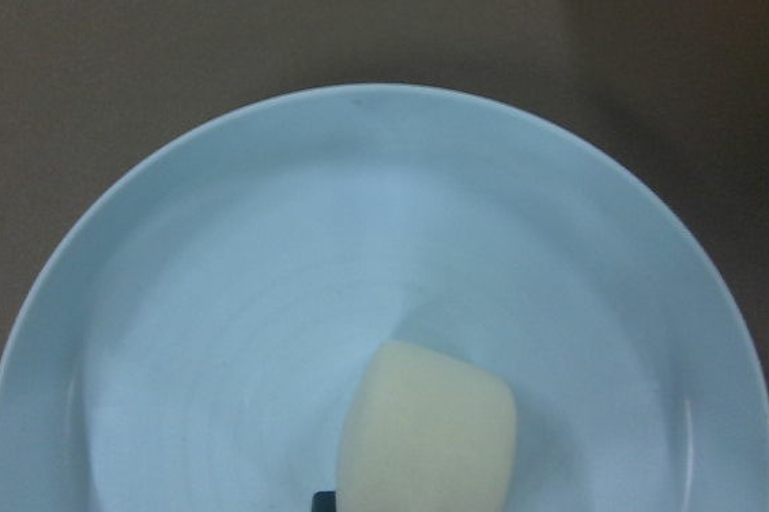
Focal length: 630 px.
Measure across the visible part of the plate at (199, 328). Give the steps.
Actual size ≈ 16.1 cm
Opposite edges: (27, 298), (731, 298)
Apparent size = 731 - 27 = 704 px
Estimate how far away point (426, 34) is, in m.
0.166
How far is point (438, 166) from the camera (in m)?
0.160
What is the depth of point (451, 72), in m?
0.166
